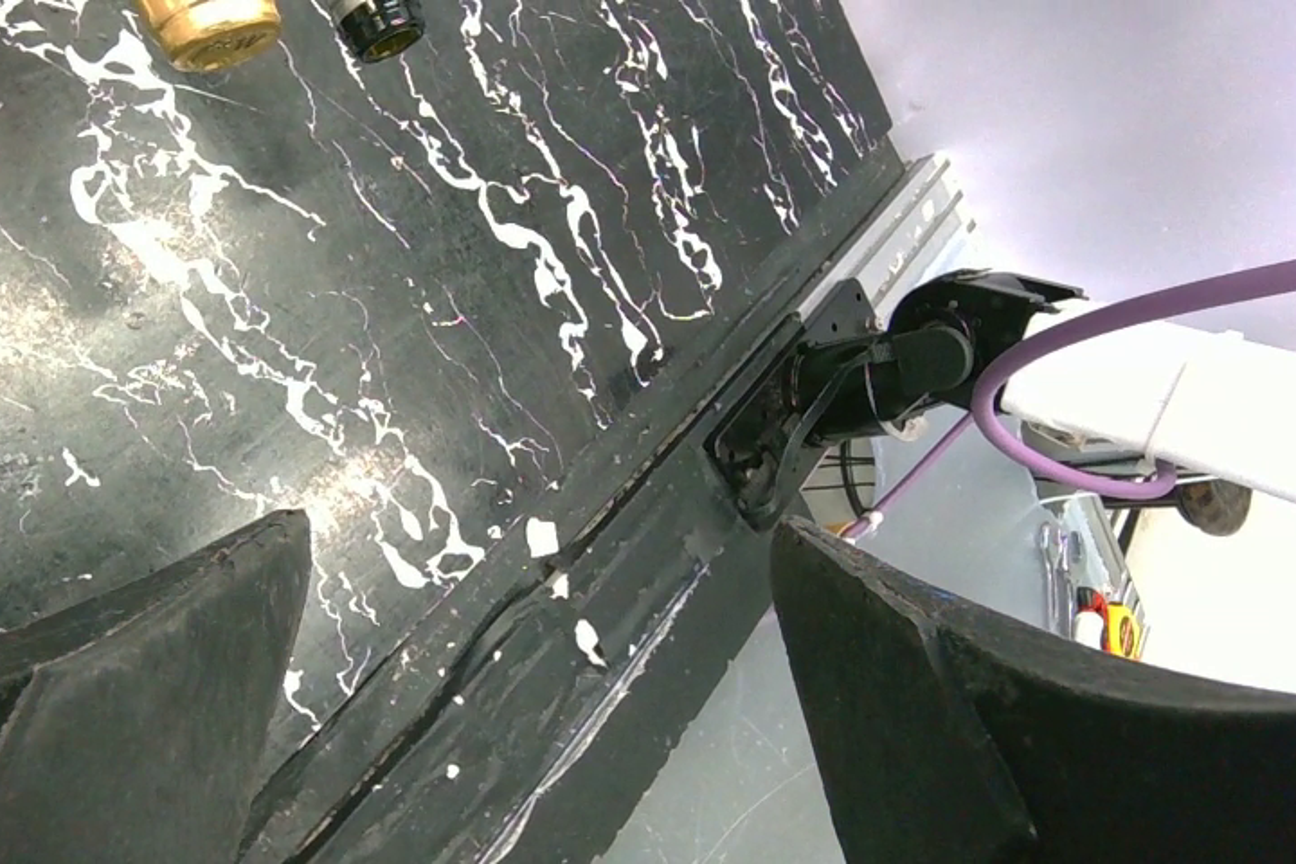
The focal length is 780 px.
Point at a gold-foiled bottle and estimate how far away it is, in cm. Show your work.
Position in the image: (206, 49)
Edges: (155, 36), (276, 36)
Apparent size = 276 - 155 = 121 px
True size: about 2.6 cm
Depth = focal length * true size / apparent size = 780 * 2.6 / 121 = 16.8 cm
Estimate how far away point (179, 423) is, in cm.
28.4
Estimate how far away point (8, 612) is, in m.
0.25
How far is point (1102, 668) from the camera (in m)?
0.08
